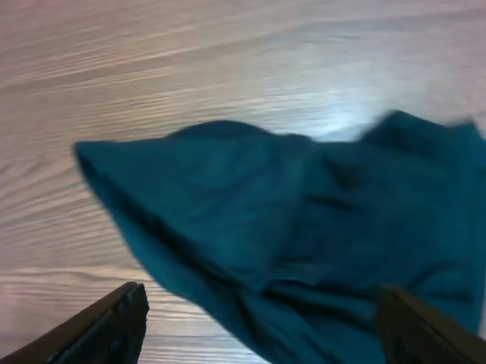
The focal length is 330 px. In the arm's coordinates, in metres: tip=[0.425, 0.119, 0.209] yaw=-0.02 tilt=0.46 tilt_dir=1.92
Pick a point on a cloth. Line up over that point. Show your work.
Cloth: at (273, 222)
Where the gripper would land: (300, 218)
Error right in the image ~ -0.024 m
Error up in the image ~ -0.004 m
Image right, in the arm's axes = (cos(yaw), sin(yaw)) = (cos(-0.02), sin(-0.02)) = (1.000, -0.020)
Image up, in the arm's axes = (-sin(yaw), cos(yaw)) = (0.020, 1.000)
Move = error right * image right + error up * image up = -0.024 * (1.000, -0.020) + (-0.004) * (0.020, 1.000) = (-0.024, -0.004) m
New position = tip + move = (0.425, 0.119) + (-0.024, -0.004) = (0.401, 0.115) m
Length of the move = sqrt((-0.024)**2 + (-0.004)**2) = 0.024 m
Lined up to begin with (within 0.02 m)? 0.024 >= 0.02, so no
